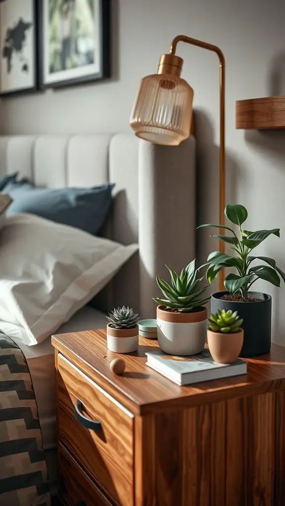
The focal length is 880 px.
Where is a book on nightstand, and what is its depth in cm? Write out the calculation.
Pixel: (193, 366)
Endpoints: (146, 363), (246, 371)
Size in the image = sqrt((246 - 146)**2 + (371 - 363)**2) = 100 px
Actual size ~ 20.2 cm
Depth = focal length * actual size / size in the image = 880 * 20.2 / 100 = 177.8 cm
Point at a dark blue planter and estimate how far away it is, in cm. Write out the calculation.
Pixel: (250, 320)
Endpoints: (226, 291), (268, 350)
Size in the image = sqrt((268 - 226)**2 + (350 - 291)**2) = 72 px
Actual size ~ 15.6 cm
Depth = focal length * actual size / size in the image = 880 * 15.6 / 72 = 190.7 cm
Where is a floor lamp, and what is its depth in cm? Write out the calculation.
Pixel: (174, 109)
Endpoints: (162, 55), (221, 288)
Size in the image = sqrt((221 - 162)**2 + (288 - 55)**2) = 240 px
Actual size ~ 56.2 cm
Depth = focal length * actual size / size in the image = 880 * 56.2 / 240 = 206.1 cm
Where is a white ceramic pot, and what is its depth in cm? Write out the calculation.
Pixel: (181, 331)
Endpoints: (157, 329), (206, 333)
Size in the image = sqrt((206 - 157)**2 + (333 - 329)**2) = 49 px
Actual size ~ 10.5 cm
Depth = focal length * actual size / size in the image = 880 * 10.5 / 49 = 188.6 cm
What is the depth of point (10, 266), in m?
2.412
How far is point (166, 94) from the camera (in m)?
2.053
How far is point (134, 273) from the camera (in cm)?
252.0
